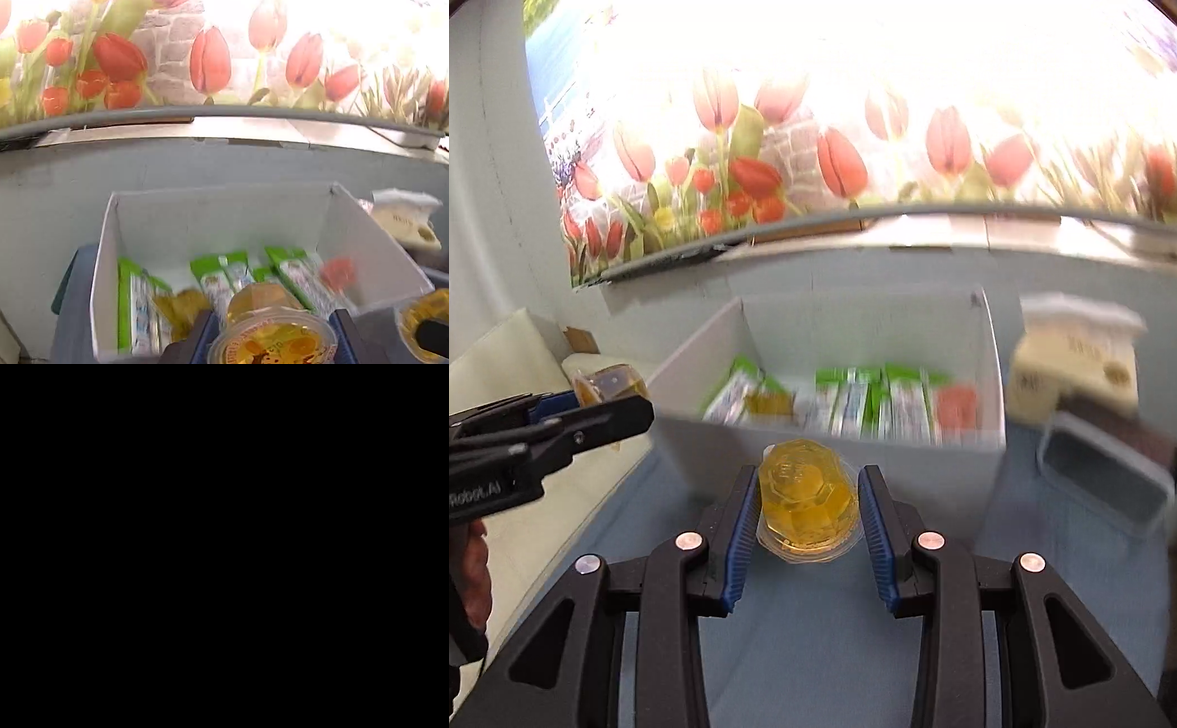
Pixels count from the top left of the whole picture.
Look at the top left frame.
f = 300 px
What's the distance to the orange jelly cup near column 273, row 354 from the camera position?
The camera is 8.8 cm from the orange jelly cup near column 273, row 354.
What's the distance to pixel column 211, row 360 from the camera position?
The camera is 8.9 cm from pixel column 211, row 360.
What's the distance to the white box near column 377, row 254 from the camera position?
The camera is 29.4 cm from the white box near column 377, row 254.
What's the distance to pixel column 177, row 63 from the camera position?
The camera is 40.3 cm from pixel column 177, row 63.
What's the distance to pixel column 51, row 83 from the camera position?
The camera is 36.9 cm from pixel column 51, row 83.
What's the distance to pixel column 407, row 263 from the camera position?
The camera is 24.7 cm from pixel column 407, row 263.
